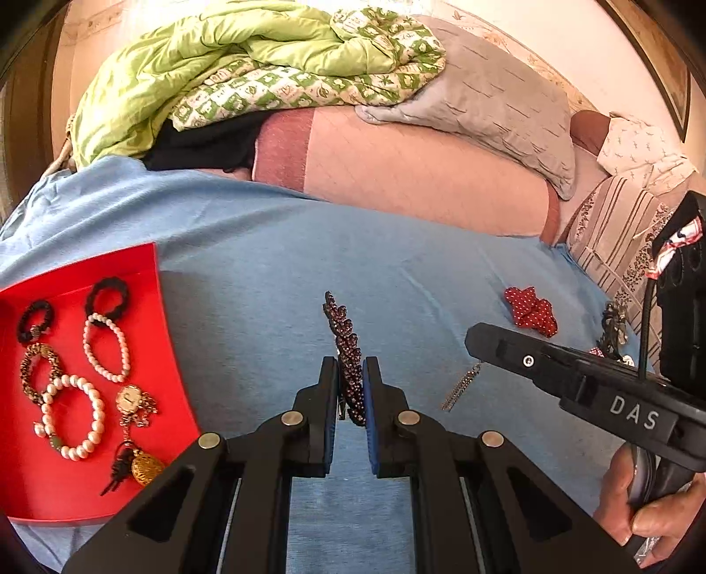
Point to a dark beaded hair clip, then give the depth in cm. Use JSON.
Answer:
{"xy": [344, 348], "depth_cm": 12.6}

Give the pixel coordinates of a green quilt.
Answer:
(247, 71)

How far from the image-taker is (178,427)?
0.15 meters

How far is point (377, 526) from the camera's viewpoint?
5.18 inches

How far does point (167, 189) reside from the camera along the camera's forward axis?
32.1 centimetres

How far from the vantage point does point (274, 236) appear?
344 millimetres

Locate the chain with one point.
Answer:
(461, 389)

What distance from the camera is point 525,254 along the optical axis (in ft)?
1.71

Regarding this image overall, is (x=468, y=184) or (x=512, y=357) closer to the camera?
(x=512, y=357)

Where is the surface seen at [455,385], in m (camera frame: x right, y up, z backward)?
(0.100, -0.086, -0.236)

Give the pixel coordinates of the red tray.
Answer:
[163,336]

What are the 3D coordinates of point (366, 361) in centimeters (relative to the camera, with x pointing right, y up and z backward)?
(0.7, -2.8, -11.4)

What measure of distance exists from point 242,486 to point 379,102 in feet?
1.84

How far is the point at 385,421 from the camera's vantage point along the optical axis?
0.08 metres

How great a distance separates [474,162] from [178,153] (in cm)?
61.8

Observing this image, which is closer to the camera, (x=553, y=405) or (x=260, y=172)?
(x=553, y=405)

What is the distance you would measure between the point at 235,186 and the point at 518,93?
701mm

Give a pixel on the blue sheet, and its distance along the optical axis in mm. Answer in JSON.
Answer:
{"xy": [308, 247], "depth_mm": 344}

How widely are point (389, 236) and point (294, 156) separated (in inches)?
9.12

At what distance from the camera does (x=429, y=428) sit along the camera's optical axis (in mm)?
73

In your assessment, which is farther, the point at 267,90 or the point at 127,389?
the point at 267,90

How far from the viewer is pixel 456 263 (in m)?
0.41

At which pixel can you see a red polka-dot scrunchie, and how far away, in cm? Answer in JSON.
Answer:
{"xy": [532, 311], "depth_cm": 31.8}
